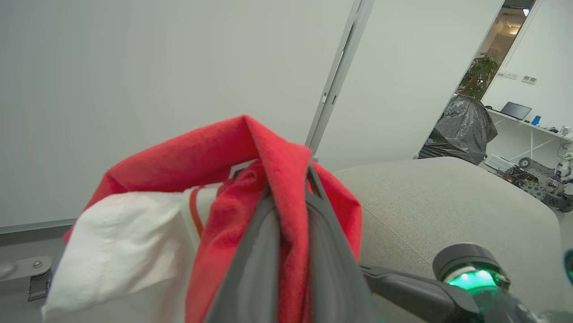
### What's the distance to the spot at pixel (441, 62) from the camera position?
Seen from the camera, the spot at pixel (441, 62) lies at a depth of 108.0cm.

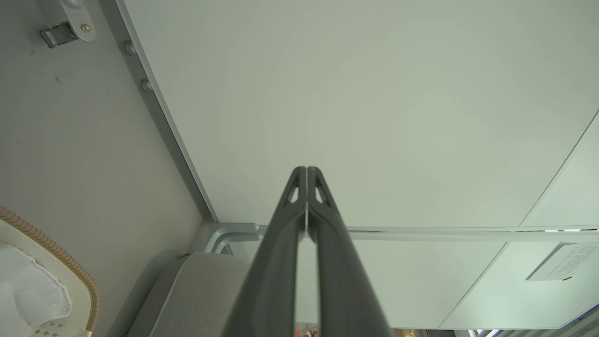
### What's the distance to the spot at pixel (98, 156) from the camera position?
Seen from the camera, the spot at pixel (98, 156) lies at a depth of 50.6cm.

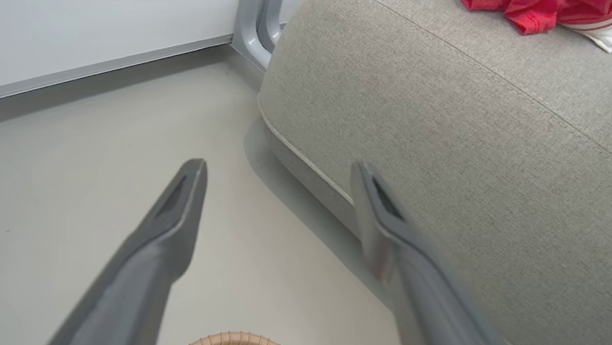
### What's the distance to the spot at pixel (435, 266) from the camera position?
Seen from the camera, the spot at pixel (435, 266) lies at a depth of 7.7cm.

